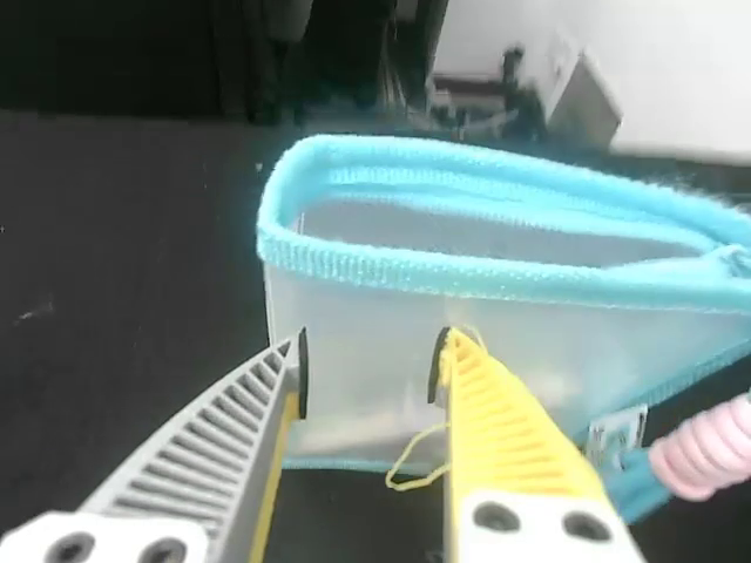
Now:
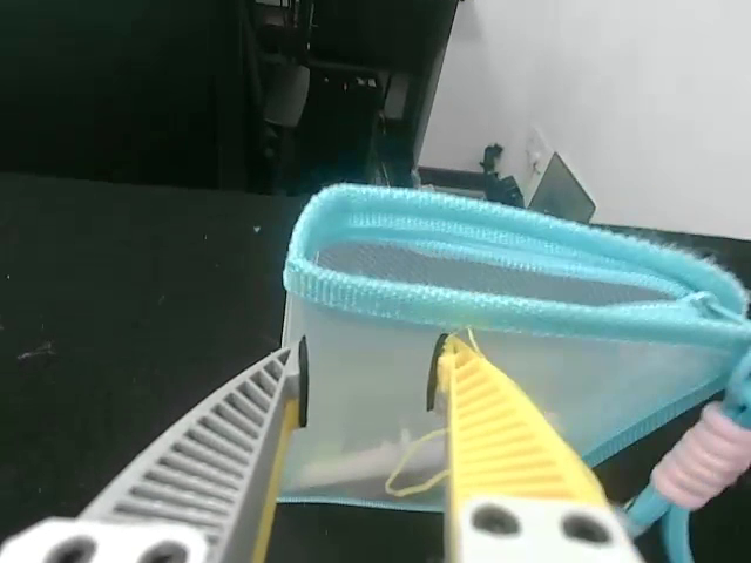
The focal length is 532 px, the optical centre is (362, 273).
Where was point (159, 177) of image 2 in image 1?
[153, 104]
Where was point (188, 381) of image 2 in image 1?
[189, 342]
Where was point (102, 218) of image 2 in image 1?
[91, 161]
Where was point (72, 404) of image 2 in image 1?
[70, 369]
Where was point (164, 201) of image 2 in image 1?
[156, 138]
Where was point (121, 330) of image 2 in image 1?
[117, 287]
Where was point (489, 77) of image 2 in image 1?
out of view
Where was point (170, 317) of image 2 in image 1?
[168, 271]
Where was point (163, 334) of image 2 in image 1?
[161, 291]
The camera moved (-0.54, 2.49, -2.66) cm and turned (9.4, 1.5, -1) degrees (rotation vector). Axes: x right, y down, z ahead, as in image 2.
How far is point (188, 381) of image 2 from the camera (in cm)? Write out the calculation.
Same point in image 1: (189, 342)
Lens distortion: small
With the camera's turn undone = (189, 342) rotated by (-9.4, -1.5, 1) degrees = (165, 431)
Shift in y = 431 - 381 = 50 px
Pixels from centre = 431 - 273 = 158 px
Depth = (focal length × move down - pixels from centre × move ahead) / shift = (532 × 2.49 - 158 × (-2.66)) / 50 = (1324.68 - (-420.28)) / 50 = 1744.96 / 50 = 34.9 cm
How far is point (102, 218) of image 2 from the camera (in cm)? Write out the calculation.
Same point in image 1: (91, 161)
Lens distortion: small
With the camera's turn undone = (91, 161) rotated by (-9.4, -1.5, 1) degrees = (81, 244)
Shift in y = 244 - 218 = 26 px
Pixels from centre = 244 - 273 = -29 px
Depth = (focal length × move down - pixels from centre × move ahead) / shift = (532 × 2.49 - (-29) × (-2.66)) / 26 = (1324.68 - 77.14) / 26 = 1247.54 / 26 = 48.0 cm
